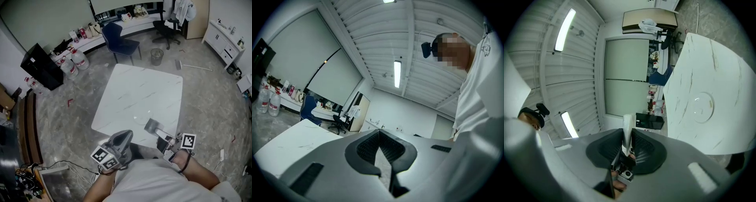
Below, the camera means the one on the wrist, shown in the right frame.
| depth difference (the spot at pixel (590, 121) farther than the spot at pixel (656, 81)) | 1.07 meters. |
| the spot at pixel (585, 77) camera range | 1.95 meters. |
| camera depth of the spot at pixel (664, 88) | 0.76 meters. |
